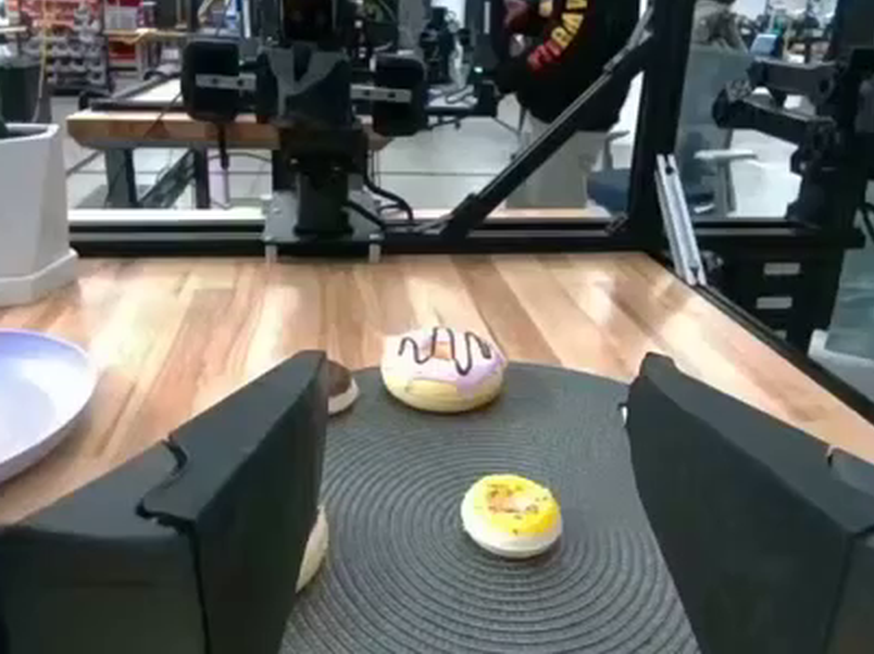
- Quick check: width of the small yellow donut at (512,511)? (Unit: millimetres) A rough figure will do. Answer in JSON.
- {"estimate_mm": 47}
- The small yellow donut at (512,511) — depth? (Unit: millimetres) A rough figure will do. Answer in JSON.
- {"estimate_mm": 336}
